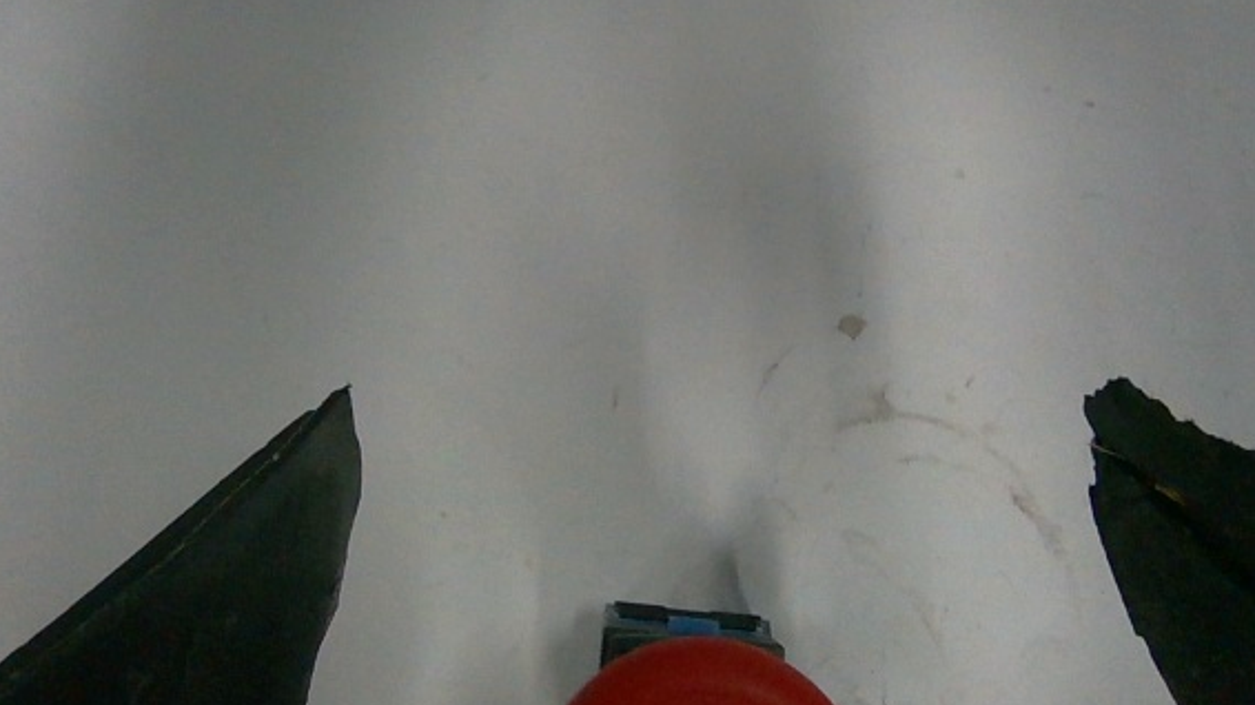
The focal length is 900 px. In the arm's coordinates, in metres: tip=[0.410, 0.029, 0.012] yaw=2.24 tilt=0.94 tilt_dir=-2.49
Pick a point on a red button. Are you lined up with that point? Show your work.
Red button: at (695, 692)
Spot straight below the gripper: (680, 515)
Error right in the image ≈ -0.003 m
Error up in the image ≈ -0.025 m
Image right, in the arm's axes = (cos(yaw), sin(yaw)) = (cos(2.24), sin(2.24)) = (-0.620, 0.784)
Image up, in the arm's axes = (-sin(yaw), cos(yaw)) = (-0.784, -0.620)
Move = error right * image right + error up * image up = -0.003 * (-0.620, 0.784) + (-0.025) * (-0.784, -0.620) = (0.021, 0.013) m
Target = tip + move = (0.410, 0.029) + (0.021, 0.013) = (0.431, 0.042) m
Length of the move = sqrt(0.021^2 + 0.013^2) = 0.025 m
Lined up (within 0.02 m)? 0.025 >= 0.02, so no
